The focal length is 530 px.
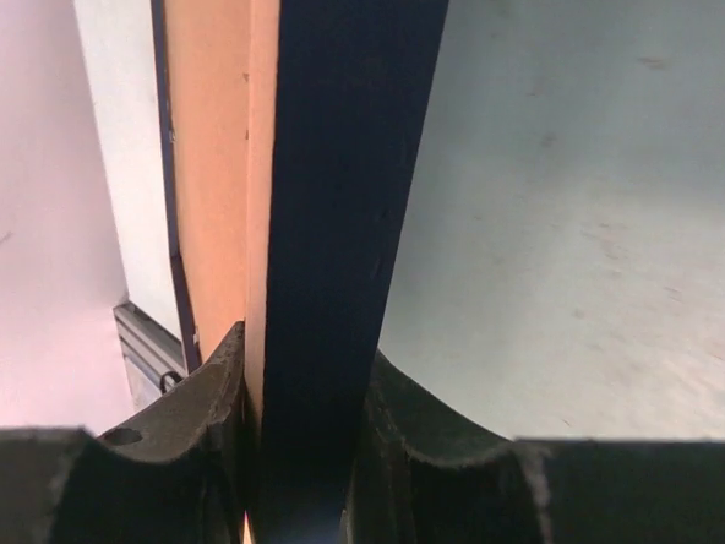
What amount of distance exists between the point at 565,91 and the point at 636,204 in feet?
0.141

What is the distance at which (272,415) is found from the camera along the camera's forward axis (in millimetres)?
89

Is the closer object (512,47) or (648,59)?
(648,59)

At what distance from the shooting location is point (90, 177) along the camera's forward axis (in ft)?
2.053

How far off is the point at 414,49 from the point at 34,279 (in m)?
0.687

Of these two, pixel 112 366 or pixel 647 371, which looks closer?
pixel 647 371

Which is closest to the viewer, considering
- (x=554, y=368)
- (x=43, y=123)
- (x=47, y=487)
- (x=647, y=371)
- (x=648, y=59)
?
(x=47, y=487)

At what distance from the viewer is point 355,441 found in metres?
0.094

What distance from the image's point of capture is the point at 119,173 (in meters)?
0.539

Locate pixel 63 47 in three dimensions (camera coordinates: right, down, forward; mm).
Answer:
(-343, -258, 568)

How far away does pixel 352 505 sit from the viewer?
10.4cm

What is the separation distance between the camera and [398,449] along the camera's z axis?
0.069m

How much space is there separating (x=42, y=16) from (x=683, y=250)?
65.3 cm

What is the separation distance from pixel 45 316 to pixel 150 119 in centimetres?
34.8

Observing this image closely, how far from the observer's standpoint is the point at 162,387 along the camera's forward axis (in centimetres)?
60.0

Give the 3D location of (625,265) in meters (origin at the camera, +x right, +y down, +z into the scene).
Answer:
(0.085, -0.002, 0.183)

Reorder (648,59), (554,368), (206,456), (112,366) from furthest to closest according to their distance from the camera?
(112,366) → (554,368) → (648,59) → (206,456)

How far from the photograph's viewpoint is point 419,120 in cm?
7.0

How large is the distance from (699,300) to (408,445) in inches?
5.46

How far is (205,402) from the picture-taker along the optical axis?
0.087 m

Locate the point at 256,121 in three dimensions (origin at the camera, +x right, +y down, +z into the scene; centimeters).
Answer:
(-1.5, -2.0, 7.1)

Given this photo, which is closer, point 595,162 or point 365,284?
point 365,284

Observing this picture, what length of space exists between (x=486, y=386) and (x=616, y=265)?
8.3 cm
